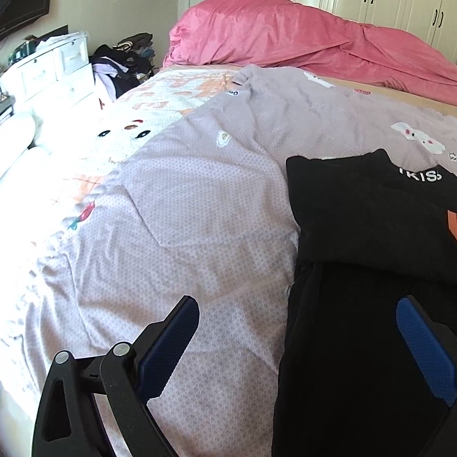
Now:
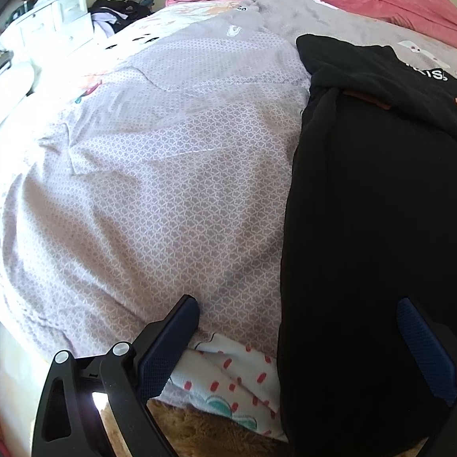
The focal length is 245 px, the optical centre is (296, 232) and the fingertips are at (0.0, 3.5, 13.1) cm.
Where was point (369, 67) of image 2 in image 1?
[357, 211]
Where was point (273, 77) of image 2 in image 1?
[261, 235]
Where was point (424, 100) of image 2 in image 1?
[411, 248]
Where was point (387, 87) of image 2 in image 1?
[372, 245]
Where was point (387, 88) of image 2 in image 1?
[372, 249]
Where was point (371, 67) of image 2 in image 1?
[359, 211]
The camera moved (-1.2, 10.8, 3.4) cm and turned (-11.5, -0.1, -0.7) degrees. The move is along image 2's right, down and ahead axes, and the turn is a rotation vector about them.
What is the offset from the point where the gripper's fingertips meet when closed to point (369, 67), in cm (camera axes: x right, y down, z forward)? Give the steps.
Same point in image 1: (357, 211)
Lens distortion: too large to triangulate
Depth by eye ≈ 21.4 cm
Right of the camera ≈ 8.0 cm
Down from the camera ≈ -18.1 cm
From the fingertips = (right, down, depth) − fingertips = (8.0, -18.1, 21.4) − (0.0, 3.5, 13.1) = (8.0, -21.6, 8.3) cm
Is that point where the fingertips would close? no
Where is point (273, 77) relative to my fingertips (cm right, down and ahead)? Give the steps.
Same point in image 1: (261, 235)
Lens distortion: too large to triangulate
Depth by eye ≈ 20.9 cm
Right of the camera ≈ -2.3 cm
Down from the camera ≈ -15.5 cm
From the fingertips = (right, down, depth) − fingertips = (-2.3, -15.5, 20.9) − (0.0, 3.5, 13.1) = (-2.3, -19.0, 7.8) cm
Is that point where the fingertips would close? no
